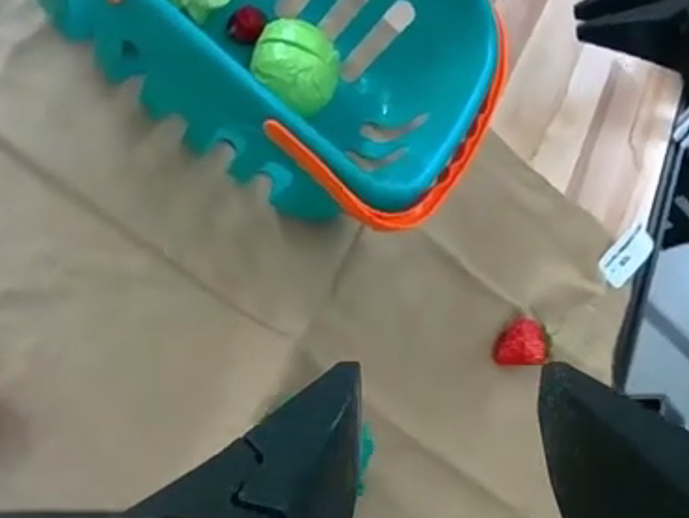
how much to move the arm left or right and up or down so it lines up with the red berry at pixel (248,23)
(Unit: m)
left: 0.100 metres, then up: 0.081 metres
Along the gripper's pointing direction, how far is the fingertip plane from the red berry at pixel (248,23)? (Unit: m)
approx. 0.273 metres
